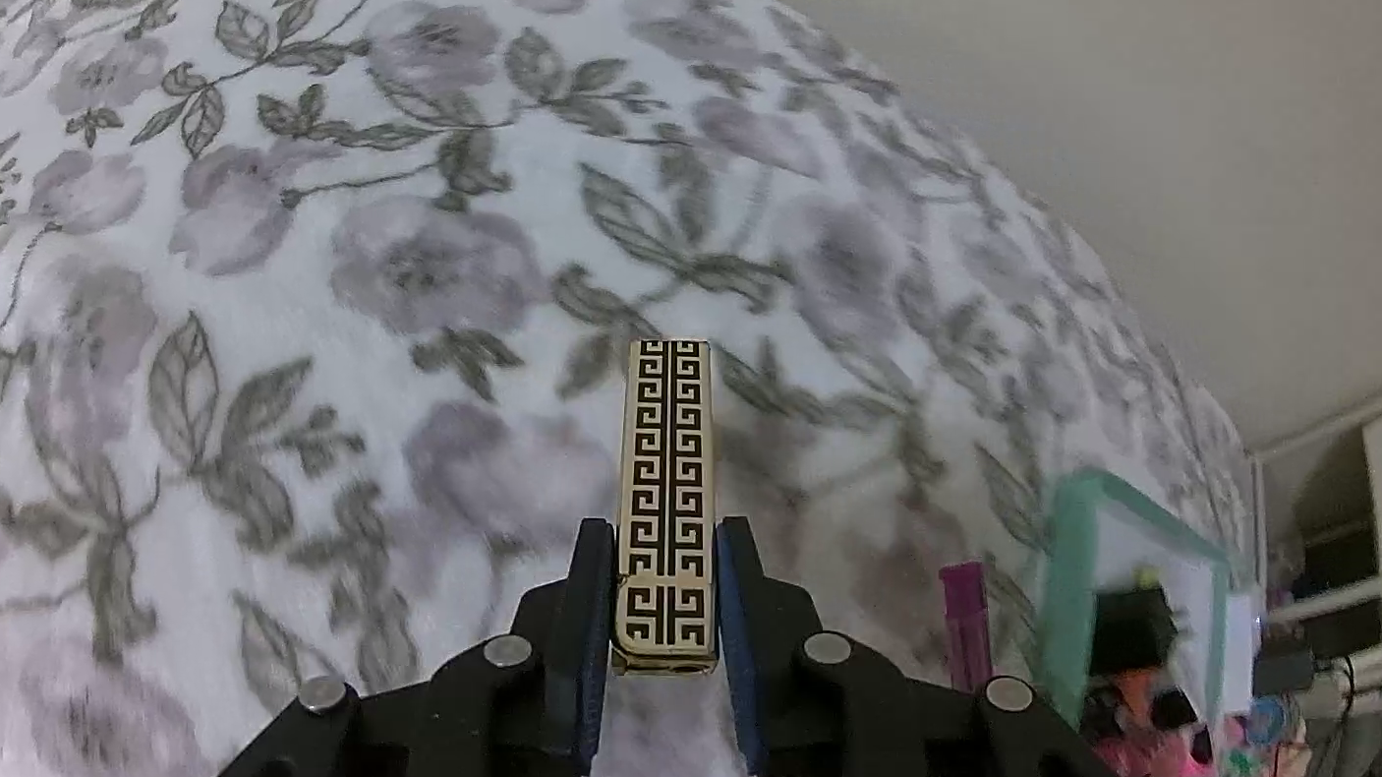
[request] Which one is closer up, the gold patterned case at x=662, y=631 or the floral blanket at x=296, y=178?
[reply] The gold patterned case.
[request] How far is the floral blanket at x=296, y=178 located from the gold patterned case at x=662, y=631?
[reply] approx 19.6cm
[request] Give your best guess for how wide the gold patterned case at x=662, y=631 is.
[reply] Roughly 1.9cm.
